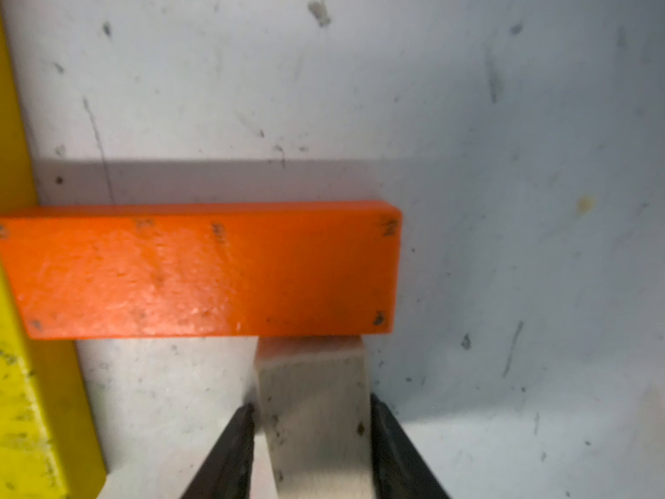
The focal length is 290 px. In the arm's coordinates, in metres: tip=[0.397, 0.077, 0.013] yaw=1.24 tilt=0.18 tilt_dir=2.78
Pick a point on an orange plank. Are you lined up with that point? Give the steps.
Orange plank: pixel (235, 268)
Where the gripper would land: (304, 415)
Offset right in the picture ≈ -0.016 m
Offset up in the picture ≈ 0.053 m
Picture right, in the arm's axes = (cos(yaw), sin(yaw)) = (cos(1.24), sin(1.24)) = (0.325, 0.946)
Picture up, in the arm's axes = (-sin(yaw), cos(yaw)) = (-0.946, 0.325)
Move = offset right × picture right + offset up × picture up = -0.016 × (0.325, 0.946) + 0.053 × (-0.946, 0.325) = (-0.055, 0.002) m
Target = tip + move = (0.397, 0.077) + (-0.055, 0.002) = (0.342, 0.079) m
Distance to move = √((-0.055)² + 0.002²) = 0.055 m
Lined up (within 0.02 m)? 0.055 ≥ 0.02, so no
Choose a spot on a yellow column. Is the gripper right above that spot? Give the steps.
Yellow column: pixel (3, 383)
Where the gripper would land: (304, 415)
Offset right in the picture ≈ -0.078 m
Offset up in the picture ≈ 0.023 m
Picture right, in the arm's axes = (cos(yaw), sin(yaw)) = (cos(1.24), sin(1.24)) = (0.325, 0.946)
Picture up, in the arm's axes = (-sin(yaw), cos(yaw)) = (-0.946, 0.325)
Move = offset right × picture right + offset up × picture up = -0.078 × (0.325, 0.946) + 0.023 × (-0.946, 0.325) = (-0.047, -0.066) m
Target = tip + move = (0.397, 0.077) + (-0.047, -0.066) = (0.350, 0.011) m
Distance to move = √((-0.047)² + (-0.066)²) = 0.081 m
Lined up (within 0.02 m)? 0.081 ≥ 0.02, so no
